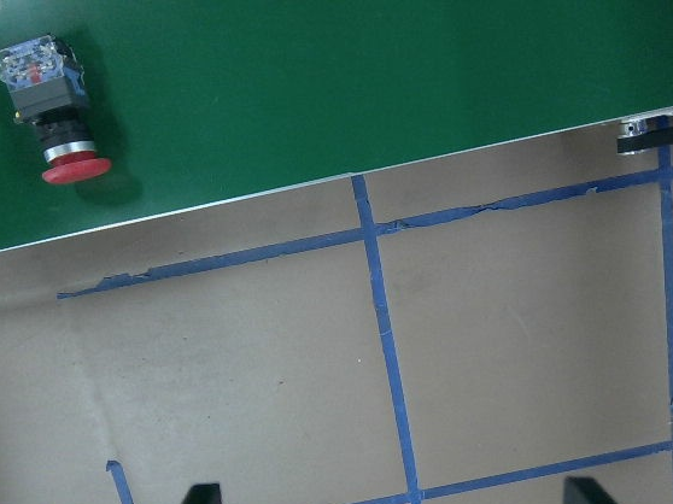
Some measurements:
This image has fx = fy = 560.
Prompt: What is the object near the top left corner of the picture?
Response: It is a push button switch with a red cap.

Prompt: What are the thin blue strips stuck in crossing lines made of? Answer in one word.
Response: Tape

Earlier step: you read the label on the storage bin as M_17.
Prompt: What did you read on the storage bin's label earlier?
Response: The label on the storage bin read M_17.

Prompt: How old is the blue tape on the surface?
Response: Can't tell from the photo.

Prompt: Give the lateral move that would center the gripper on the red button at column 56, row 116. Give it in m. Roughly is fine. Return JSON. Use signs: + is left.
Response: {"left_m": 0.18}

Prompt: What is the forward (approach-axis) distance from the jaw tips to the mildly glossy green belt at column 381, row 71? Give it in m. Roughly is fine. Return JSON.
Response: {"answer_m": 0.20}

